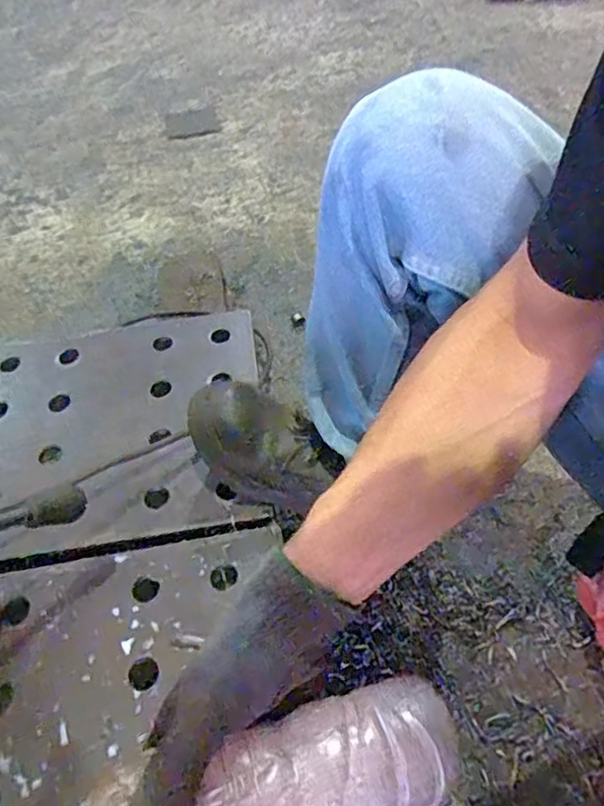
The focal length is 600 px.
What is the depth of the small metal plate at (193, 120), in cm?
142.9
